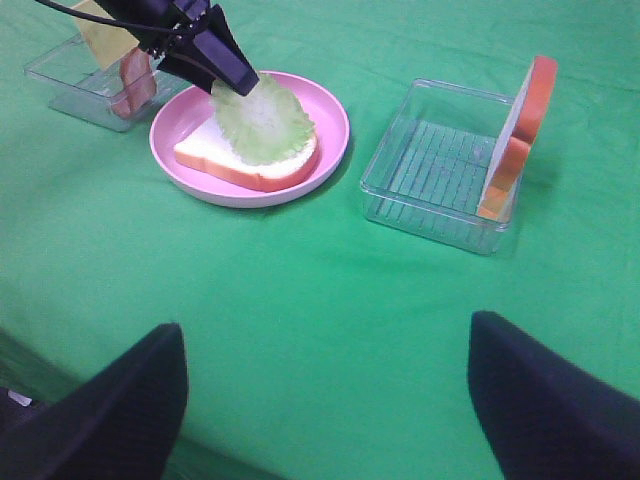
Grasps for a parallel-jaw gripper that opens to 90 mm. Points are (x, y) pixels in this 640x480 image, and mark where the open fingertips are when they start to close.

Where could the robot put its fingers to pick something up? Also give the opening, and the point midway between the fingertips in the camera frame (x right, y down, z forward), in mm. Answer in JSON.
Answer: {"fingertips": [[365, 151], [404, 161]], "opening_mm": 42, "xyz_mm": [68, -69, 522]}

